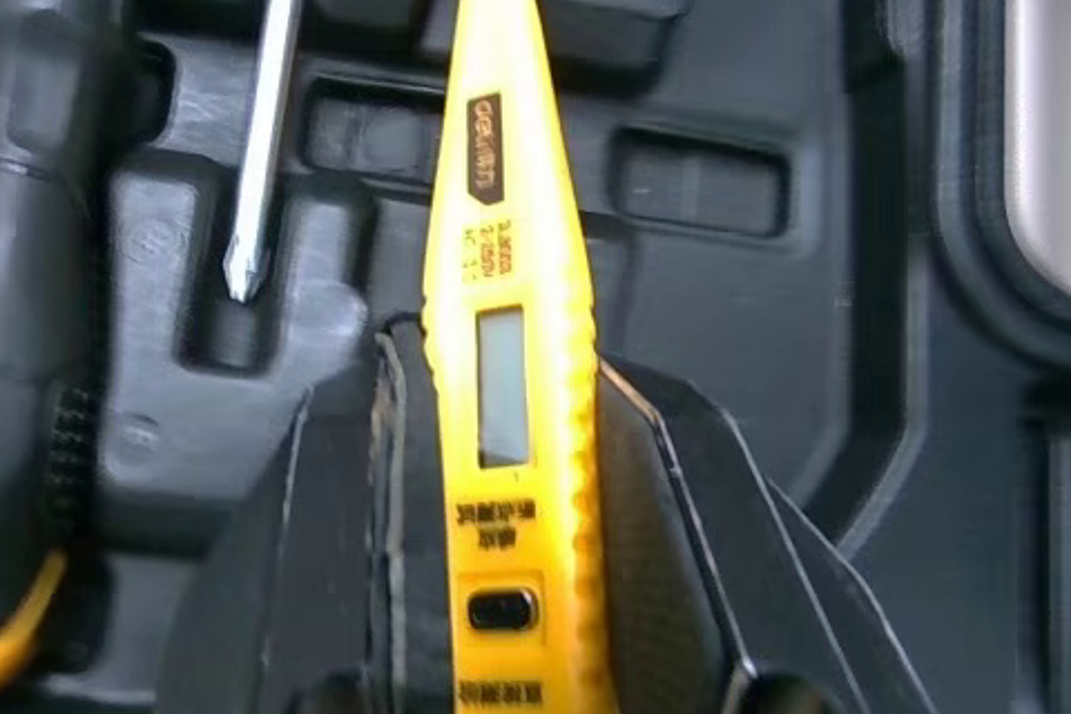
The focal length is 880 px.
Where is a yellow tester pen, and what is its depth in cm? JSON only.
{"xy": [500, 413], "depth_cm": 8.5}
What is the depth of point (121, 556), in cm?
9.8
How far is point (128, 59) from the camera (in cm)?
10.4
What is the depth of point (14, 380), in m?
0.090
